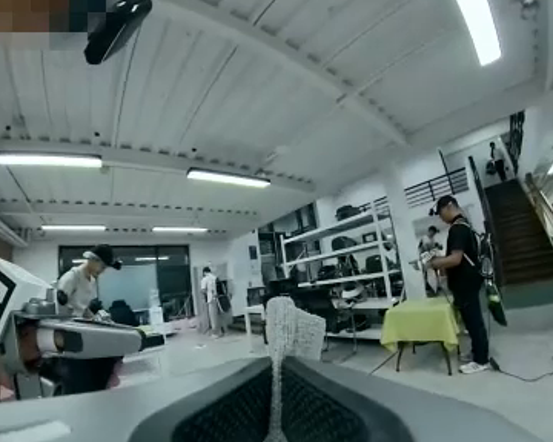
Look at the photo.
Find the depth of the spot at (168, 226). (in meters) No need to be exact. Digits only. 5.07
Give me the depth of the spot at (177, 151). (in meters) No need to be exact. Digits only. 2.95
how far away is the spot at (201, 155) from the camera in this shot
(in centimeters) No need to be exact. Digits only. 317
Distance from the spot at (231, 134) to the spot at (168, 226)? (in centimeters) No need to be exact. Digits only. 318
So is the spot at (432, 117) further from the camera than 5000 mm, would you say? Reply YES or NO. NO.
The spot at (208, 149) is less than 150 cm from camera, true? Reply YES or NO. NO.
